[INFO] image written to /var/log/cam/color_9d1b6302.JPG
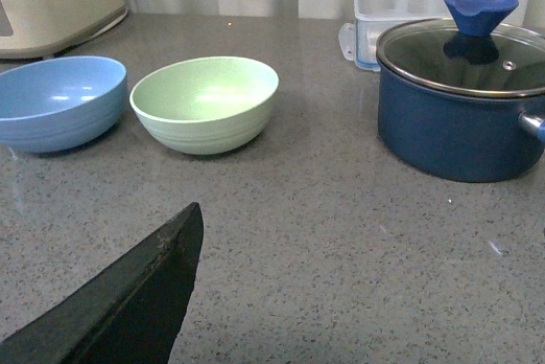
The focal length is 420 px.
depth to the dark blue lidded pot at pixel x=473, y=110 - 0.31m
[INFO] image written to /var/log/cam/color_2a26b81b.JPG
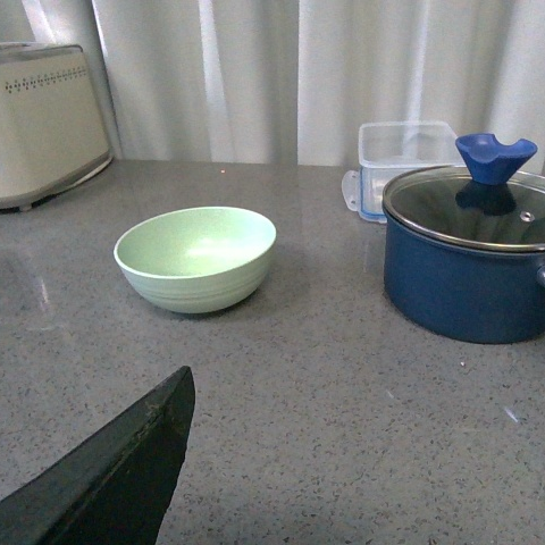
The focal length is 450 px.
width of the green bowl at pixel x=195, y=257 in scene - 0.12m
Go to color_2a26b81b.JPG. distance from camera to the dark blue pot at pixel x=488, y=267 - 0.31m
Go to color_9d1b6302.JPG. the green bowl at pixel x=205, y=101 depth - 0.44m
